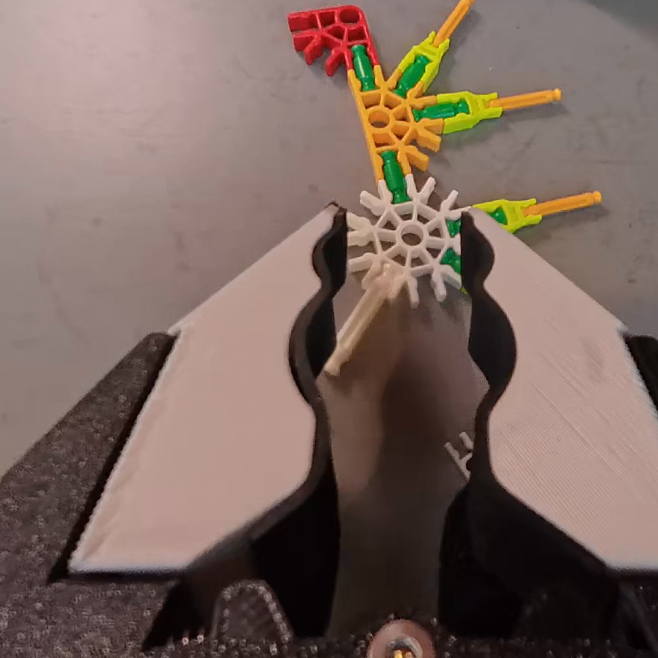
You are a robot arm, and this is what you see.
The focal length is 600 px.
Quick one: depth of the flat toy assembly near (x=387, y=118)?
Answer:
17.2 centimetres.
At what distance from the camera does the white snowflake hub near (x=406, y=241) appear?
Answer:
16.7 centimetres.
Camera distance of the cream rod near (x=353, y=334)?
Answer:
15.8 centimetres.
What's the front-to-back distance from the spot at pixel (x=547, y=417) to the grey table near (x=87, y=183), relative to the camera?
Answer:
9.7 centimetres.
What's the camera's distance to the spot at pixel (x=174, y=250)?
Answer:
17.0 centimetres.
